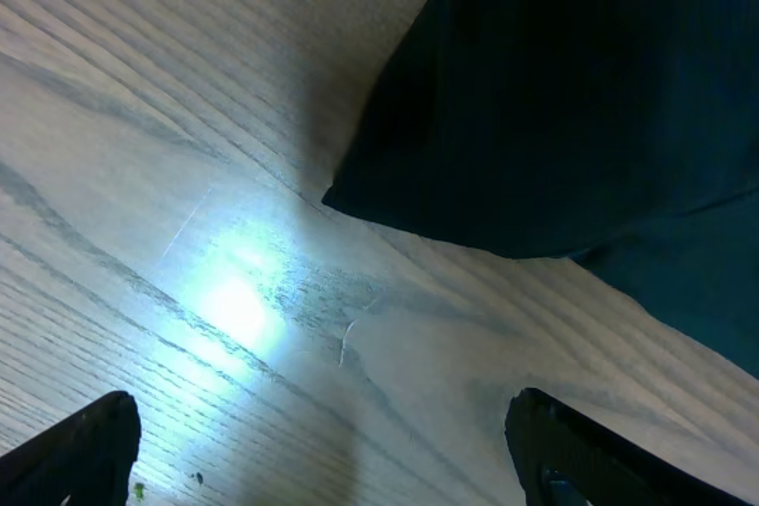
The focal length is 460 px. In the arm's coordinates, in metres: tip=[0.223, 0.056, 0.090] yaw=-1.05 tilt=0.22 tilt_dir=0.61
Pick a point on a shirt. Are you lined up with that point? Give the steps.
Shirt: pixel (574, 127)
Where the gripper would land: (327, 275)
Gap right in the image: about 0.095 m
Gap up in the image: about 0.062 m
Image right, in the arm's axes = (cos(yaw), sin(yaw)) = (cos(-1.05), sin(-1.05)) = (0.498, -0.867)
Image up, in the arm's axes = (-sin(yaw), cos(yaw)) = (0.867, 0.498)
Move = gap right * image right + gap up * image up = 0.095 * (0.498, -0.867) + 0.062 * (0.867, 0.498) = (0.101, -0.051) m
Target = tip + move = (0.223, 0.056) + (0.101, -0.051) = (0.324, 0.005) m
Distance to move = sqrt(0.101^2 + (-0.051)^2) = 0.113 m
Lined up (within 0.02 m)? 0.113 >= 0.02, so no
